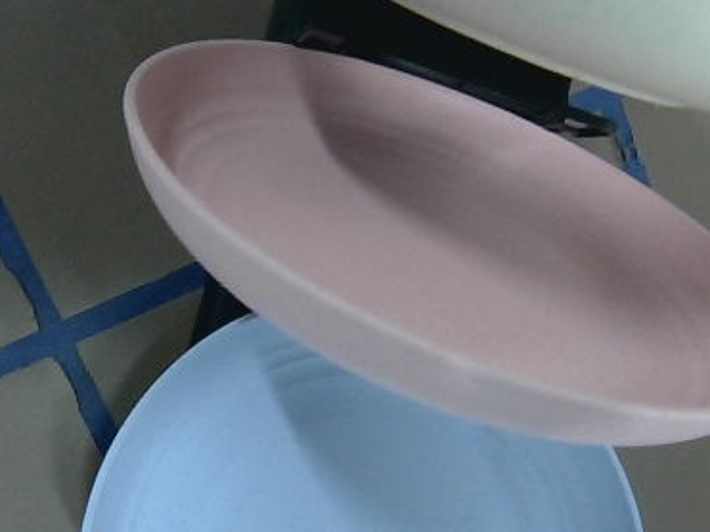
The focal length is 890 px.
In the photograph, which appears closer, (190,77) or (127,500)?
(190,77)

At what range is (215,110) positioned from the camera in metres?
0.25

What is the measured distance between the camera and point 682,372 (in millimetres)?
248

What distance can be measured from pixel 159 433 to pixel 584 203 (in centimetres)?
16.8

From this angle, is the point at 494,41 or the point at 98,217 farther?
the point at 98,217

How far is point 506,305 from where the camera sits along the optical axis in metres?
0.26

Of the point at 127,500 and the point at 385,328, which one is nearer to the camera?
the point at 385,328

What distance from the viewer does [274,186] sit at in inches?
10.09

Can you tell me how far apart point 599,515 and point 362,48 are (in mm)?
196

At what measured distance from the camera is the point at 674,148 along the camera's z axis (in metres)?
0.38

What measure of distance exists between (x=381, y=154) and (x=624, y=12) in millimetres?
116

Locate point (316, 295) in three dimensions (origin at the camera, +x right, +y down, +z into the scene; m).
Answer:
(-0.008, 0.006, 0.174)

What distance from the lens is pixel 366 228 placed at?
0.873 feet

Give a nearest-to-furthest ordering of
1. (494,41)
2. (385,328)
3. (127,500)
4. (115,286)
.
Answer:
(385,328) < (494,41) < (127,500) < (115,286)

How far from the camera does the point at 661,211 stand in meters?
0.30

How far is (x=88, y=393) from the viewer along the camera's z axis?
0.33 metres

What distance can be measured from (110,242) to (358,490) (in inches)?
5.23

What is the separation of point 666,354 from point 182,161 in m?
0.15

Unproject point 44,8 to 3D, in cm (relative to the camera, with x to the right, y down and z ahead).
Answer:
(-10.9, -9.1, 31.6)

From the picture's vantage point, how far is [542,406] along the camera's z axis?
17.8 centimetres

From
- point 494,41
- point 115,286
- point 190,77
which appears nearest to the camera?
point 494,41

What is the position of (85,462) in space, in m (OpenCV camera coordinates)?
(-0.103, 0.075, 0.331)

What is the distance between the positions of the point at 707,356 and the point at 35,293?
0.23 m
